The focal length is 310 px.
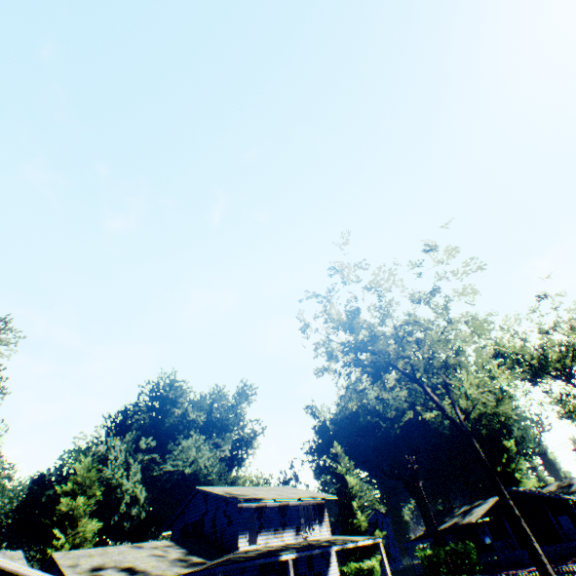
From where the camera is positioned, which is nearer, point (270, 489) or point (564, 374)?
point (270, 489)

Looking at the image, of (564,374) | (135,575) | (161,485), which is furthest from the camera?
(564,374)

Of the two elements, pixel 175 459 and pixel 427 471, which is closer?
pixel 175 459

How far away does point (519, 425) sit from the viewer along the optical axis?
67.5m

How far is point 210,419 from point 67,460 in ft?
60.7

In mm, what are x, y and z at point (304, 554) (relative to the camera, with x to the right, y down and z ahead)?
(1067, 17237, 20314)

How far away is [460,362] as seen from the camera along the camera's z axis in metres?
26.8

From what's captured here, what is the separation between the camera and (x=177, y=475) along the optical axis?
38.2 meters

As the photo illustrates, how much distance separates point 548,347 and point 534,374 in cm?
404

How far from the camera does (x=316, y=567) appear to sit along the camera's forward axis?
84.7ft

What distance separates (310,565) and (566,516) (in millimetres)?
34961

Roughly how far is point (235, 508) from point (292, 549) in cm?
557

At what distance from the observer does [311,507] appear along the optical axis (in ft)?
95.6

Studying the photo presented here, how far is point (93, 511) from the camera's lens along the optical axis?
1349 inches

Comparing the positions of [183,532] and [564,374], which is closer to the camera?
[183,532]

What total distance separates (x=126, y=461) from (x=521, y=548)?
166ft

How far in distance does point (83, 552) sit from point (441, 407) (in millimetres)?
26184

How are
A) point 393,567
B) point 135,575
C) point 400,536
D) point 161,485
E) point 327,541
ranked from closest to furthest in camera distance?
point 135,575, point 327,541, point 161,485, point 393,567, point 400,536

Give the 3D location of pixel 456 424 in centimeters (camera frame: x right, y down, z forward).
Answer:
(1213, 998, 2265)

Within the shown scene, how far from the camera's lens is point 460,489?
222 ft

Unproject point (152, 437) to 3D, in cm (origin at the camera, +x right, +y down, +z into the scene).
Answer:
(-1738, 1944, 4027)

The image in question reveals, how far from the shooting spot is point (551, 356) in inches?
1748

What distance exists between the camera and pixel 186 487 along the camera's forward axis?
3897 centimetres
